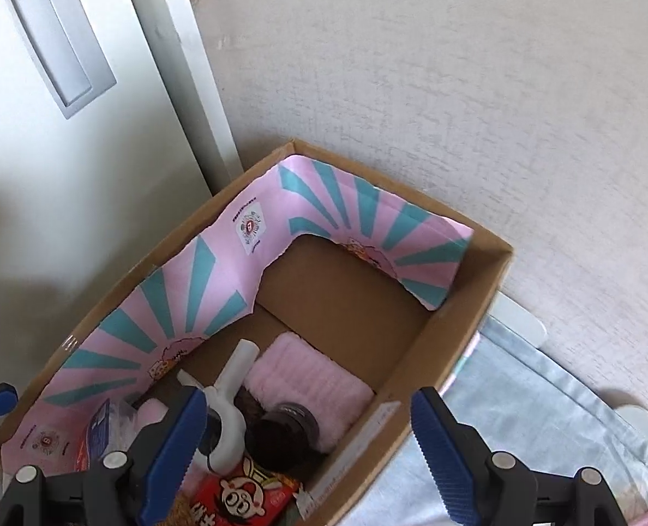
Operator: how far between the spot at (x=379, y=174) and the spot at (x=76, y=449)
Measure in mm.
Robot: roughly 303 millimeters
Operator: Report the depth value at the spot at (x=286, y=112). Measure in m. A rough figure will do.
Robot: roughly 0.23 meters
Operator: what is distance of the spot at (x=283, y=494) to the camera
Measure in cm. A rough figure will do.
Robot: roughly 17 centimeters
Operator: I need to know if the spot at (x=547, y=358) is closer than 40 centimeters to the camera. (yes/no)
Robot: yes
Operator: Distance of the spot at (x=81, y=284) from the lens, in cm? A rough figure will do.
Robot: roughly 25 centimeters
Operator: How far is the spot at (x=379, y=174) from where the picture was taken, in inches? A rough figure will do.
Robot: roughly 8 inches
